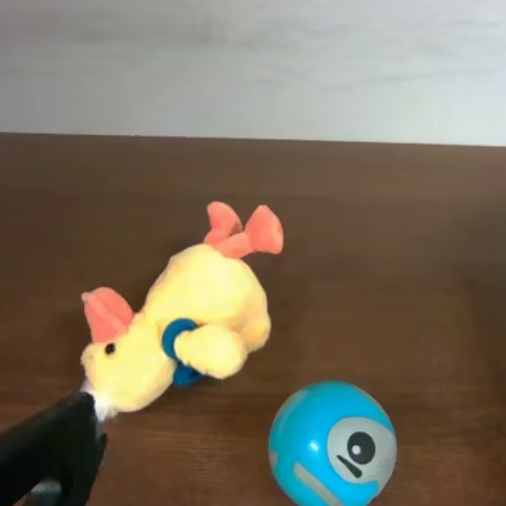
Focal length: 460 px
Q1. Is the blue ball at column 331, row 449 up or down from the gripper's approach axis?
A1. Down

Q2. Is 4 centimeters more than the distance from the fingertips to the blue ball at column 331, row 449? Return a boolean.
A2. False

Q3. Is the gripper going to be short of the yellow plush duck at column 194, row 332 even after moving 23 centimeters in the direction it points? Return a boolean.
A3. False

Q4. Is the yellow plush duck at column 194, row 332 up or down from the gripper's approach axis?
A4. Down

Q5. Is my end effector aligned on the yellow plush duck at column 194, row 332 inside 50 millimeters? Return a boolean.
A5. False

